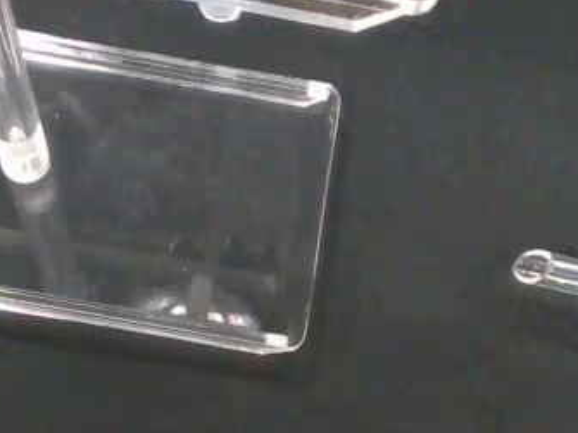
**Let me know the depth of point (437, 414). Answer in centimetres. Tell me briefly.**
Around 32.8cm.

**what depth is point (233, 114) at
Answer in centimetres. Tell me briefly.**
Close to 36.0cm.

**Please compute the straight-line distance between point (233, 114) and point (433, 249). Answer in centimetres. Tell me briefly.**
Just about 8.1cm.

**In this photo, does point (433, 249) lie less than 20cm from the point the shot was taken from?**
no

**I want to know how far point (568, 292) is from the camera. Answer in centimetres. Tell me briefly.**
Close to 34.8cm.

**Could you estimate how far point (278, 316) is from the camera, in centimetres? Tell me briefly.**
That's 33.4cm.

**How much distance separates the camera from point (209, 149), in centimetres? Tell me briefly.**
I'd estimate 35.4cm.

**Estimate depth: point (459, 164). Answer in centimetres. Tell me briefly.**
I'd say 36.3cm.

